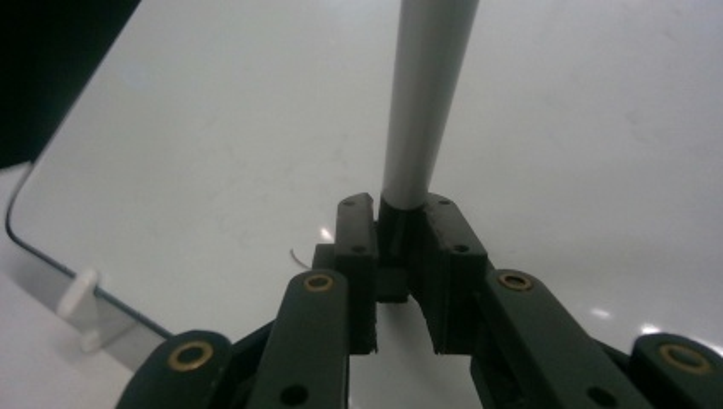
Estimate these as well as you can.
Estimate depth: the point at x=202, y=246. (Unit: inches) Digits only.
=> 6.1
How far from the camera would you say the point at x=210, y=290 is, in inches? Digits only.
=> 5.7
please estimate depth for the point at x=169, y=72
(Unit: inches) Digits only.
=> 8.6
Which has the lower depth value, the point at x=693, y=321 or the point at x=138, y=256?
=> point at x=693, y=321
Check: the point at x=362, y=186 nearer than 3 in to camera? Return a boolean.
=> false
